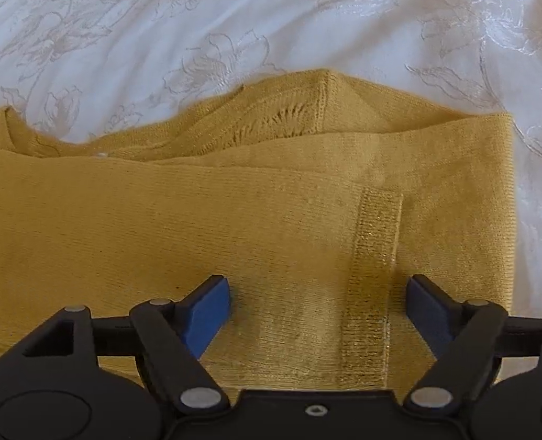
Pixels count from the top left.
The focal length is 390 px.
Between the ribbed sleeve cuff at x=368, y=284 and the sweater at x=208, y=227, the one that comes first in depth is the ribbed sleeve cuff.
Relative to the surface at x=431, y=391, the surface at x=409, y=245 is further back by 91 millimeters.
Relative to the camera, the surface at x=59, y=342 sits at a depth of 83 millimeters.
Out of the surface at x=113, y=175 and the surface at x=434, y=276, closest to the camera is the surface at x=434, y=276.
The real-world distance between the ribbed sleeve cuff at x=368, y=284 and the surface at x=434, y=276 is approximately 26 millimeters.
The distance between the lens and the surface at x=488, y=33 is 180 millimeters.
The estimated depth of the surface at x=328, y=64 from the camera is 197 millimeters.
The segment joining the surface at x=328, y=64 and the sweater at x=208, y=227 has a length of 108 millimeters.
